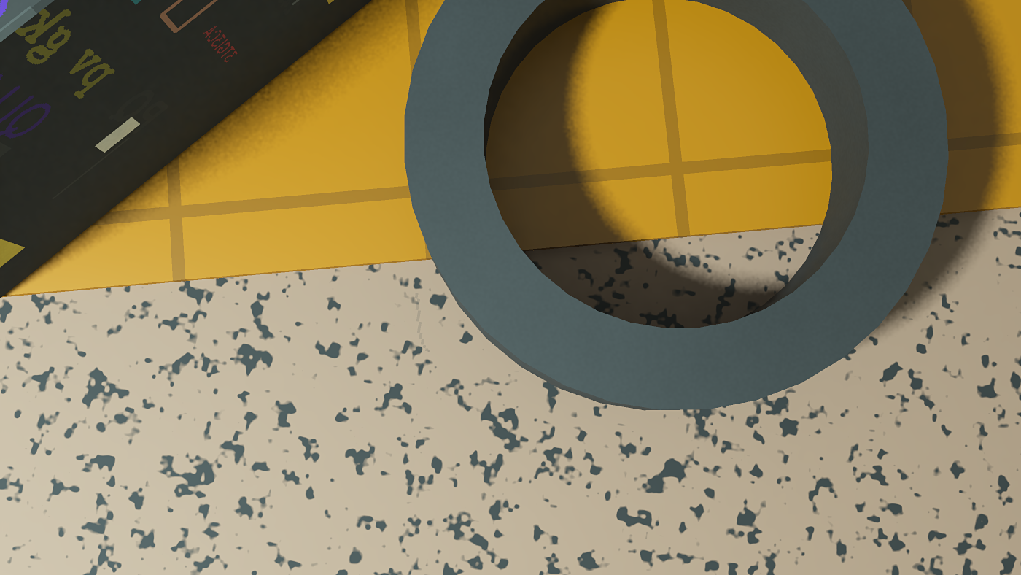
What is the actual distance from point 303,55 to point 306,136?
0.018 metres

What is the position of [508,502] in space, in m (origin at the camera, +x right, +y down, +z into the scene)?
(0.000, 0.046, 0.230)

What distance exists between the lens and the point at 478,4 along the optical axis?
21.6 centimetres

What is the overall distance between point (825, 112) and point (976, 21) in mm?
41

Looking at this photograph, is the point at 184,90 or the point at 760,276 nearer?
the point at 184,90

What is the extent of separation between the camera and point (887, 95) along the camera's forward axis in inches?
8.42

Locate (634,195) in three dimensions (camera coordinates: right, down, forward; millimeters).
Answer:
(27, -20, 236)

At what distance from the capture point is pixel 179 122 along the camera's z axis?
0.730ft

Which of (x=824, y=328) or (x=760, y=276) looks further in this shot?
(x=760, y=276)

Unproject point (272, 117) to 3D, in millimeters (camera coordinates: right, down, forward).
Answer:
(-52, -37, 238)

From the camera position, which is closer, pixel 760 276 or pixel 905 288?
pixel 905 288

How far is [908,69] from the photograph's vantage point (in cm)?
21.5

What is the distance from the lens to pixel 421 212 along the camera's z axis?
0.692 ft

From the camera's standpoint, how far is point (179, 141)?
230 mm

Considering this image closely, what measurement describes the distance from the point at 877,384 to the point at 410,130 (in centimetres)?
11.4

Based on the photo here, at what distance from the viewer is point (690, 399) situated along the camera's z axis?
8.14 inches

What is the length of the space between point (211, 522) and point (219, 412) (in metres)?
0.023

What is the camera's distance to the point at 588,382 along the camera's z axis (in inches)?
8.16

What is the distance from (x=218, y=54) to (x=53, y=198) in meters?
0.043

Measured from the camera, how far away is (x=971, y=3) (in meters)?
0.241
